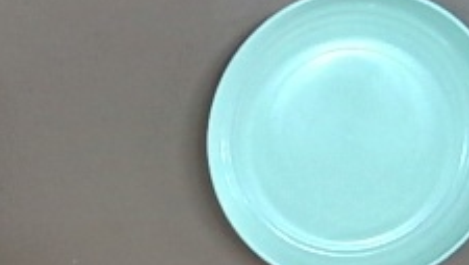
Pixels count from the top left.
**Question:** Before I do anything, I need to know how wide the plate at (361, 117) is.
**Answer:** 0.198 metres

